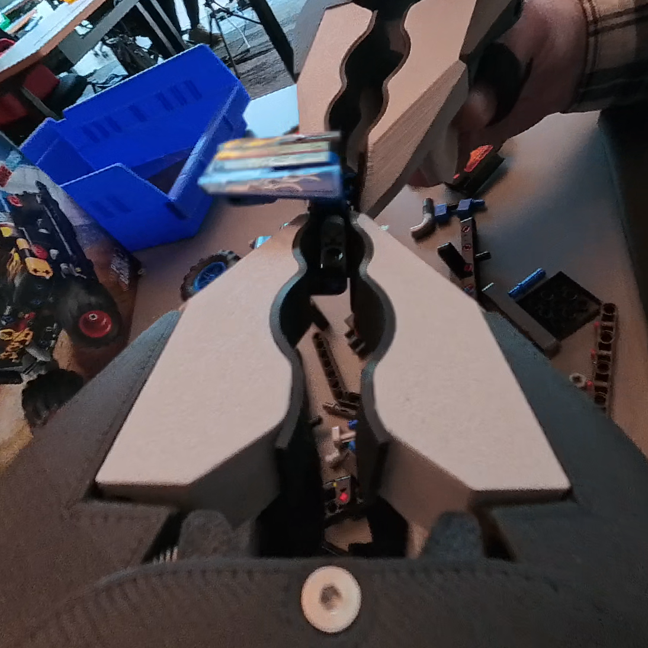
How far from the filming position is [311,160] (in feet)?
0.404

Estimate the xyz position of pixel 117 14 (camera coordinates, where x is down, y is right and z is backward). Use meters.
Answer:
(-1.499, -0.992, -2.148)

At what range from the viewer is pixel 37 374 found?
1.046ft

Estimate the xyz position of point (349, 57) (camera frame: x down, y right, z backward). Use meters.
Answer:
(-0.102, 0.010, -0.169)

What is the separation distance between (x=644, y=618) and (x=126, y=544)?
0.059 metres

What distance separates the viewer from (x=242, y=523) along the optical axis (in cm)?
7.8

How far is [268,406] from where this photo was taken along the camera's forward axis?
77mm

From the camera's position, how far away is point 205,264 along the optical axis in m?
0.389

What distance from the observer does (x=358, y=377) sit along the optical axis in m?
0.288

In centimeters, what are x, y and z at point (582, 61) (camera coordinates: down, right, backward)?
(-13.7, 13.4, -22.8)

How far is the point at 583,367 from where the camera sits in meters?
0.229

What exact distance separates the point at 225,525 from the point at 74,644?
18 millimetres

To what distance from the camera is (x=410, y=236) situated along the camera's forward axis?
331 millimetres

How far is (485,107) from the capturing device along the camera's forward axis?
0.620 feet
